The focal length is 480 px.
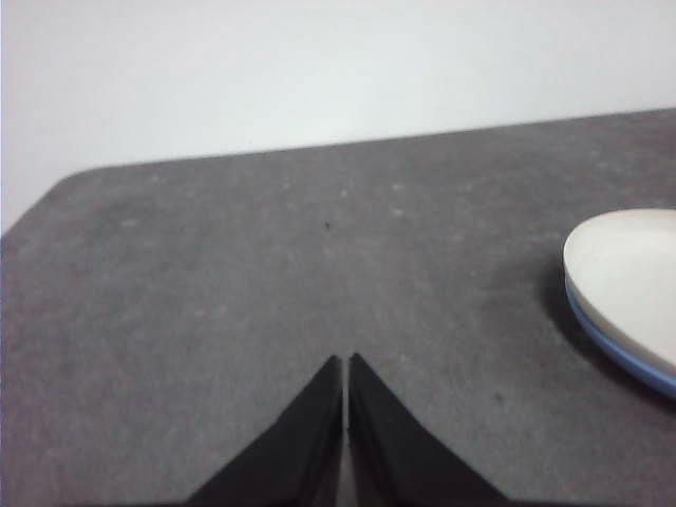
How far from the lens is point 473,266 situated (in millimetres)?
409

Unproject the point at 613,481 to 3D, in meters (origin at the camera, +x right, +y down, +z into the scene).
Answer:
(0.130, 0.111, 0.234)

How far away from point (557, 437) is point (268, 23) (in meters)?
0.595

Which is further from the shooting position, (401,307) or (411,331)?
(401,307)

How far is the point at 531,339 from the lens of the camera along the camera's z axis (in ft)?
1.069

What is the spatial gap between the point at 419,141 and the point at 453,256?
34.0cm

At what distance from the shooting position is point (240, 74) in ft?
2.187

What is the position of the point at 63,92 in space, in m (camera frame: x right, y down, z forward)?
(-0.381, -0.219, 0.650)

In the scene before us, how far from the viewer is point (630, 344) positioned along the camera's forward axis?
26.6 centimetres

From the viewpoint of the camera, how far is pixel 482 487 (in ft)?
0.228

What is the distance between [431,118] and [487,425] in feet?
1.828

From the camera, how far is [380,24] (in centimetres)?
65.6

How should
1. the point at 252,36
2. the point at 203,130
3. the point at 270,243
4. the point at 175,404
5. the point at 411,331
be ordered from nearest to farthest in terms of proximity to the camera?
the point at 175,404, the point at 411,331, the point at 270,243, the point at 252,36, the point at 203,130

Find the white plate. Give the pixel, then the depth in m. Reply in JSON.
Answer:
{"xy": [630, 280], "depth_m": 0.361}

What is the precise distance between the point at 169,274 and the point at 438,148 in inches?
16.58

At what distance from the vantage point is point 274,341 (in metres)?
0.341

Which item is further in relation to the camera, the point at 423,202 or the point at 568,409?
the point at 423,202

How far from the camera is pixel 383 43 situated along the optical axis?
2.195 feet
